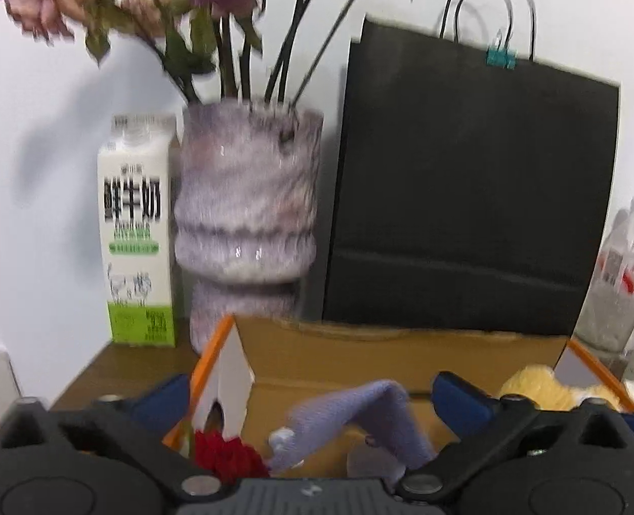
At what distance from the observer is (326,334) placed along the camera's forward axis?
1.016 feet

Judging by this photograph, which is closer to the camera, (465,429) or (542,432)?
(542,432)

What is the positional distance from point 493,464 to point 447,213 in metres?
0.264

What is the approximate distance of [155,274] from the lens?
1.131 ft

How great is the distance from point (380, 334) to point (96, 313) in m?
0.410

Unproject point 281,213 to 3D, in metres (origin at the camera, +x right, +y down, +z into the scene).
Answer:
(-0.028, -0.035, 0.301)

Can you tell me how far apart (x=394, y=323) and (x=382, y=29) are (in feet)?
0.838

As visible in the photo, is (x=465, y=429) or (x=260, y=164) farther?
(x=260, y=164)

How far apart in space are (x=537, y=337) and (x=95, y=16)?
0.467 meters

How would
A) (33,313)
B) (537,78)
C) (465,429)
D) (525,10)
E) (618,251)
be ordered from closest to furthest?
(465,429), (537,78), (525,10), (618,251), (33,313)

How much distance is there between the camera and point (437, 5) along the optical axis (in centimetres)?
34.1

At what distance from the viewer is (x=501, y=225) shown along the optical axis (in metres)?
0.303

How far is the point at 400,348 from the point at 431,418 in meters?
0.070

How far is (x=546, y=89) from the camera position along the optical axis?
0.881ft

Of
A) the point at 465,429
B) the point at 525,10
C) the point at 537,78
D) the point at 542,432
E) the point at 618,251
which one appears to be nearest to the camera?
the point at 542,432

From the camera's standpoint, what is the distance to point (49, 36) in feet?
0.576

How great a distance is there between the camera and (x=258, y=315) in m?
0.308

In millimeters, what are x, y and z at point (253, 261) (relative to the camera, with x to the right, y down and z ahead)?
(-51, 3, 304)

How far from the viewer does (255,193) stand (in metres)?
0.289

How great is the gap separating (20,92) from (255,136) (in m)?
0.428

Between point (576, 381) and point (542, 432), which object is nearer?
point (542, 432)

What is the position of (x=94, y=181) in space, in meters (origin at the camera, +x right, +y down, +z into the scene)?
(-0.286, -0.102, 0.423)

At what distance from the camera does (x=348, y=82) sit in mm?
287
